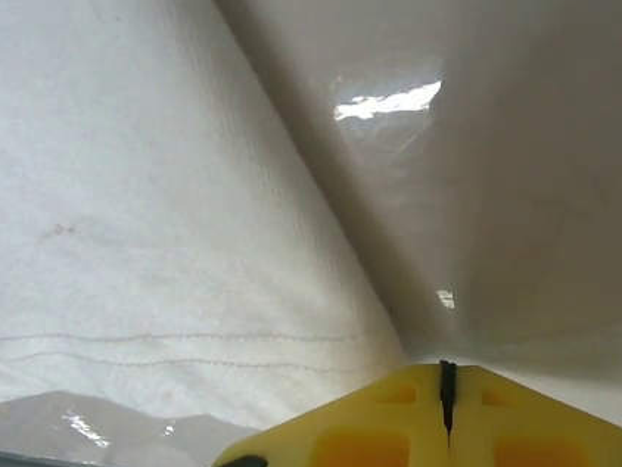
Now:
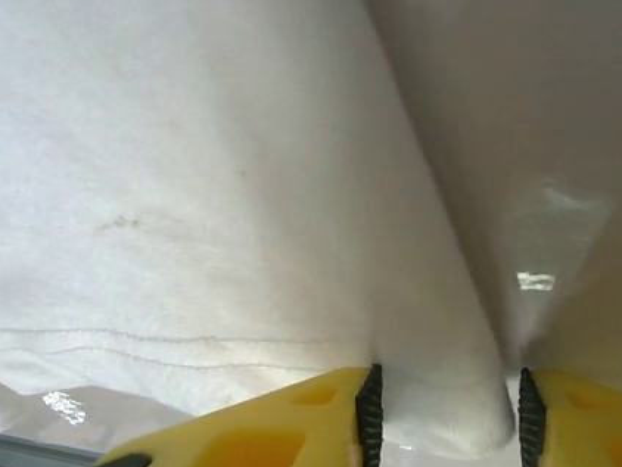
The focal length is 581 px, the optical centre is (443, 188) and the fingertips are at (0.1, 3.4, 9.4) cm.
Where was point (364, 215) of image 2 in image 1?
[258, 209]
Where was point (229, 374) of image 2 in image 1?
[166, 370]
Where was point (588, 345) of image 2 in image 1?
[478, 320]
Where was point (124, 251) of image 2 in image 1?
[65, 257]
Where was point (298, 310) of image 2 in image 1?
[217, 305]
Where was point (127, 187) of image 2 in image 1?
[59, 197]
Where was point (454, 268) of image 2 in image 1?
[345, 254]
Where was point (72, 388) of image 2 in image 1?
[39, 394]
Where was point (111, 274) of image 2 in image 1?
[56, 280]
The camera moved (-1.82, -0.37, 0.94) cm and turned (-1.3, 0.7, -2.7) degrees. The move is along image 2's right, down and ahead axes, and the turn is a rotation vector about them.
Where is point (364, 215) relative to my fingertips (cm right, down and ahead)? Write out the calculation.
Match in image 1: (258, 209)
Lens distortion: small
Corrected for the turn = (258, 209) rotated by (1.3, -0.7, 2.7) degrees = (250, 187)
Disparity in x = 250 - 364 = -114 px
Pixels from centre = 250 - 443 = -193 px
Depth = (focal length · move right - pixels from centre · move ahead) / disparity = (581 · (-1.82) - (-193) · 0.94) / (-114) = (-1057.42 - (-181.42)) / (-114) = -876 / (-114) = 7.7 cm
Right of the camera = (x - centre x) · depth / focal length = (364 - 443) · 7.7 / 581 = -1.0 cm
Down from the camera = (y - centre y) · depth / focal length = (215 - 188) · 7.7 / 581 = 0.4 cm
Offset = (right, down, depth) - fingertips = (-1.0, 0.4, 7.7) - (0.1, 3.4, 9.4) = (-1.1, -3.0, -1.7) cm
Between the fingers? no
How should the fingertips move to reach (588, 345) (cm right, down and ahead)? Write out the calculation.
Match in image 1: (478, 320)
Lens distortion: small
Corrected for the turn = (478, 320) rotated by (1.3, -0.7, 2.7) degrees = (465, 307)
Disparity in x = 465 - 588 = -123 px
Pixels from centre = 465 - 443 = 22 px
Depth = (focal length · move right - pixels from centre · move ahead) / disparity = (581 · (-1.82) - 22 · 0.94) / (-123) = (-1057.42 - 20.68) / (-123) = -1078.1 / (-123) = 8.8 cm
Right of the camera = (x - centre x) · depth / focal length = (588 - 443) · 8.8 / 581 = 2.2 cm
Down from the camera = (y - centre y) · depth / focal length = (345 - 188) · 8.8 / 581 = 2.4 cm
Offset = (right, down, depth) - fingertips = (2.2, 2.4, 8.8) - (0.1, 3.4, 9.4) = (2.1, -1.0, -0.6) cm
Between the fingers? maybe
